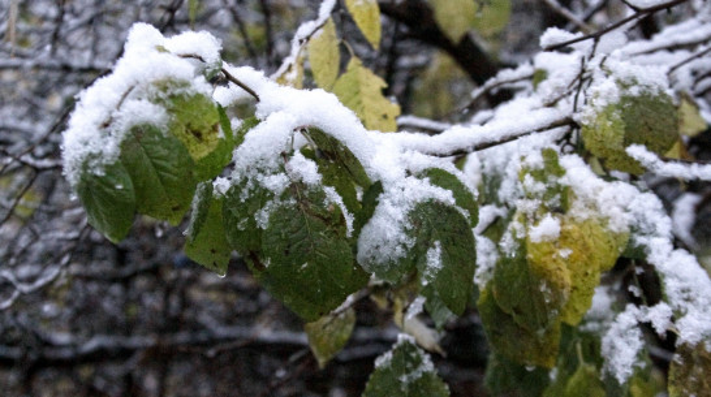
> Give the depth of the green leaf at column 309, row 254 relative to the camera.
about 36.3 cm
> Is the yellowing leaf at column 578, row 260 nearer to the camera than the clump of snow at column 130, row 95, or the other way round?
the clump of snow
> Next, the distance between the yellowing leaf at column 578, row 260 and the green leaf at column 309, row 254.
about 17.8 cm
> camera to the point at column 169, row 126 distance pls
about 34.3 cm
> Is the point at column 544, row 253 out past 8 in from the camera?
yes
